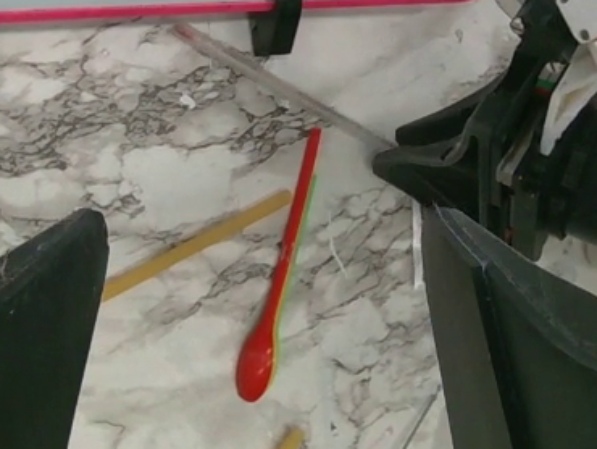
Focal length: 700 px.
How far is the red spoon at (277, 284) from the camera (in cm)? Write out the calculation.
Real span ~ 14.6 cm
Edge pixels: (246, 401), (320, 130)
Span in pixels = sqrt((320 - 246)**2 + (401 - 130)**2) = 281 px
Distance = focal length * real span / span in pixels = 700 * 14.6 / 281 = 36.4 cm
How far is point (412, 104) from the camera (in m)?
0.420
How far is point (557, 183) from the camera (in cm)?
28.7
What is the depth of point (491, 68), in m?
0.451
